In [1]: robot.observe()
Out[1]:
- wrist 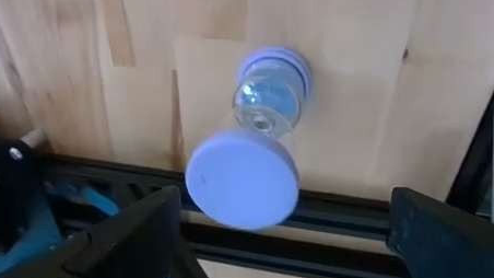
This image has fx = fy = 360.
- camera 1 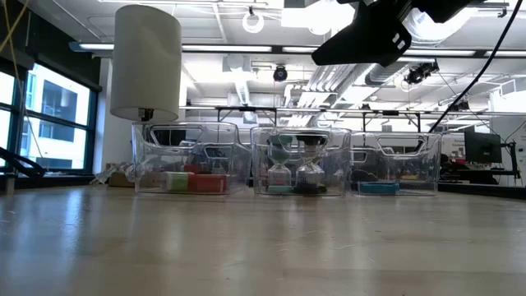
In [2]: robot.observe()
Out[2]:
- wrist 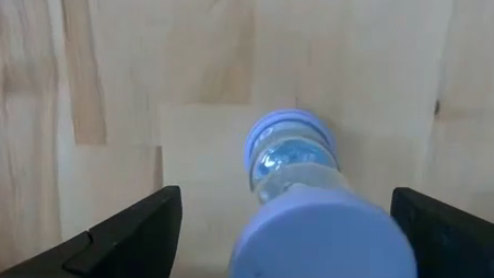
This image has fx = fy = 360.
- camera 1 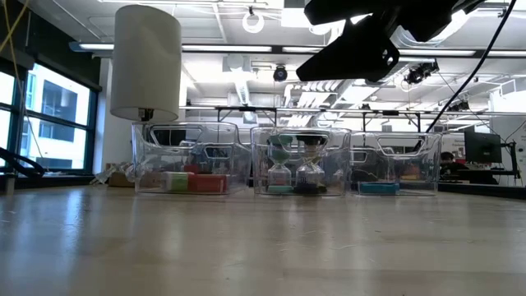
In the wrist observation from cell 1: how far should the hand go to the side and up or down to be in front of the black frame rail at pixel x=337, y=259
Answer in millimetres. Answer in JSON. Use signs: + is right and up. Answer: {"right_mm": 55, "up_mm": -120}
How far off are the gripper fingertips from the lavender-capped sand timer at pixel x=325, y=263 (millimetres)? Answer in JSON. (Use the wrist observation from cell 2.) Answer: {"result_mm": 32}
